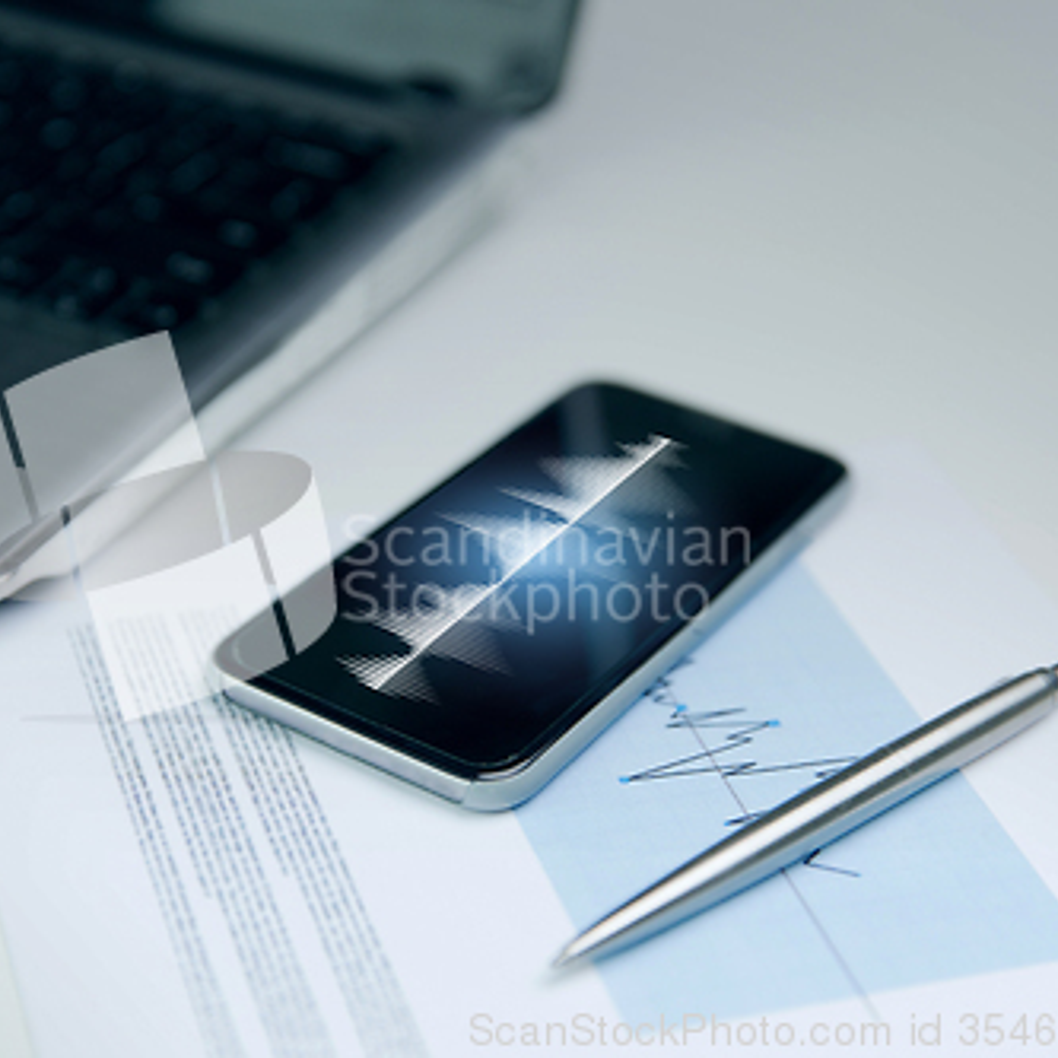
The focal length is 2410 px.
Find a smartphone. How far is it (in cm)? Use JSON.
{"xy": [541, 589], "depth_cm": 50.7}
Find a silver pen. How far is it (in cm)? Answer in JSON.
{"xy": [827, 808], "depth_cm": 46.7}
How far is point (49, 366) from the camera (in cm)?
55.2
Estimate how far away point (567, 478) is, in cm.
54.0
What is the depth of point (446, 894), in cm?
46.2
